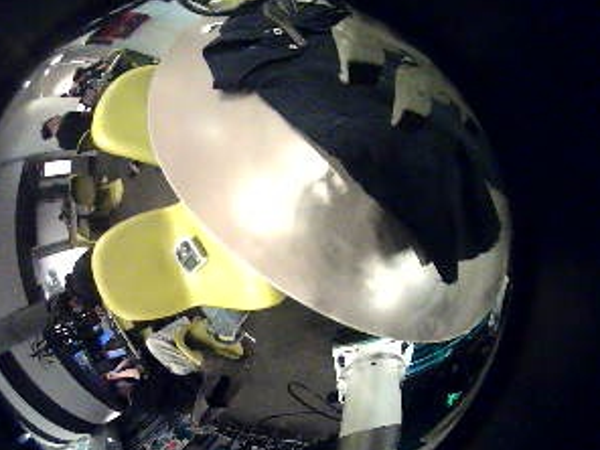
Operator: which one is more distant the surface at (264,242) or the surface at (339,136)
Robot: The surface at (264,242)
Operator: How much further from the lens than the surface at (305,244) is the surface at (226,323) in mm?
Robot: 690 millimetres
Operator: I'd like to know the distance between the surface at (226,323) and the surface at (256,223). (in mm)
Robot: 1070 millimetres
Operator: How far apart are the surface at (264,242) and the surface at (163,303) in real space, point to point in mm?
Robot: 644 millimetres
Operator: Give me the depth of the surface at (256,223). (in mm)
Robot: 144 millimetres
Operator: Say the depth of the surface at (280,151). (in mm)
Robot: 136 millimetres
